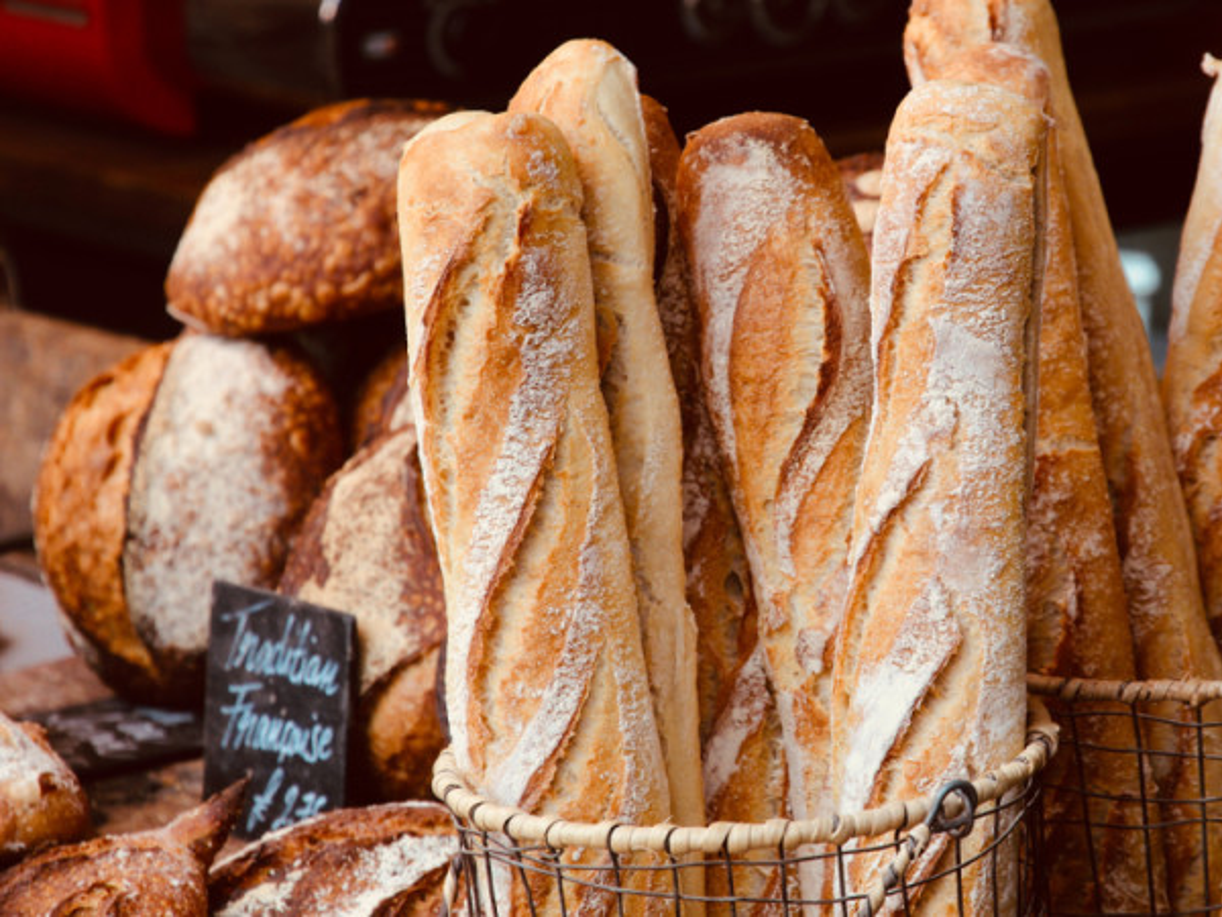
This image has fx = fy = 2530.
Q1. Would you say the spot at (882, 543) lies more than 60cm from where the camera is?
A1. yes

Q2. Is the chalkboard sign or the spot at (1072, 551) the nearer one?
A2. the spot at (1072, 551)

Q3. distance from camera to the bread loaf with cracked crust at pixel (632, 375), in centimetres?
A3. about 92.7cm

Q4. Out of the metal wire basket rim at pixel (730, 832) and the round sourdough loaf at pixel (178, 502), which one is the farther away?
A4. the round sourdough loaf

